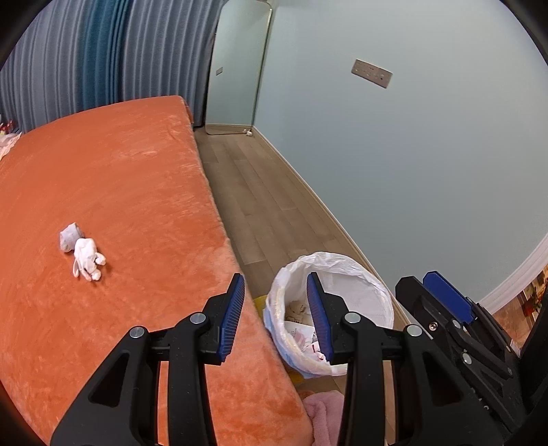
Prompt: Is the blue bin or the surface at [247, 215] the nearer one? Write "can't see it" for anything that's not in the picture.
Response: can't see it

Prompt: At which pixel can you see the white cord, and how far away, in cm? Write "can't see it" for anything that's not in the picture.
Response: can't see it

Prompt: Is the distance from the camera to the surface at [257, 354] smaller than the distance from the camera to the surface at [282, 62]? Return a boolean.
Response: true

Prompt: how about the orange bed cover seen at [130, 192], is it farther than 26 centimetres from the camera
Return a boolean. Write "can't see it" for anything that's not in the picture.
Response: true

